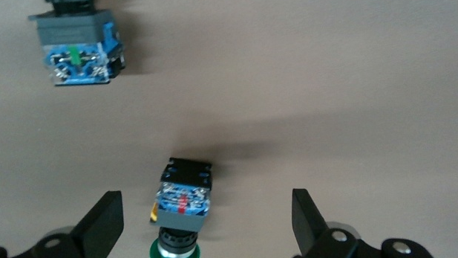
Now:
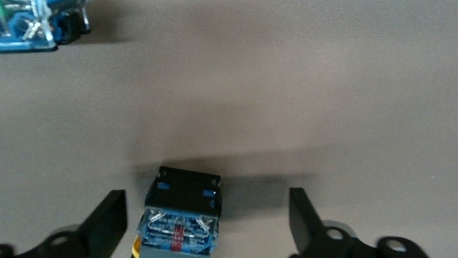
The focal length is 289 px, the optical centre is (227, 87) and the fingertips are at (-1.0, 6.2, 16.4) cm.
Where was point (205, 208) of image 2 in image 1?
[200, 183]
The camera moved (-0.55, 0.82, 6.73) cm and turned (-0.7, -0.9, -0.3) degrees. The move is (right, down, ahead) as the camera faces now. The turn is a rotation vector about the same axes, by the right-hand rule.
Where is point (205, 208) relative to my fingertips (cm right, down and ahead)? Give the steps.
Same point in image 1: (200, 183)
Lens distortion: small
Without the rotation = (200, 183) rotated by (0.7, 0.9, 0.3) degrees = (204, 179)
Shift in y = 179 − 208 = -29 px
Pixels from centre = 179 − 87 = 92 px
Depth = (focal length × move down − pixels from centre × move ahead) / shift = (289 × 0.82 − 92 × 6.73) / (-29) = (236.98 − 619.16) / (-29) = -382.18 / (-29) = 13.2 cm
Right of the camera = (x − centre x) × depth / focal length = (205 − 227) × 13.2 / 289 = -1.0 cm
Down from the camera = (y − centre y) × depth / focal length = (208 − 87) × 13.2 / 289 = 5.5 cm
From the fingertips = (right, down, depth) − fingertips = (-1.0, 5.5, 13.2) − (-1.0, 6.2, 16.4) = (0.0, -0.7, -3.2) cm
Between the fingers? maybe
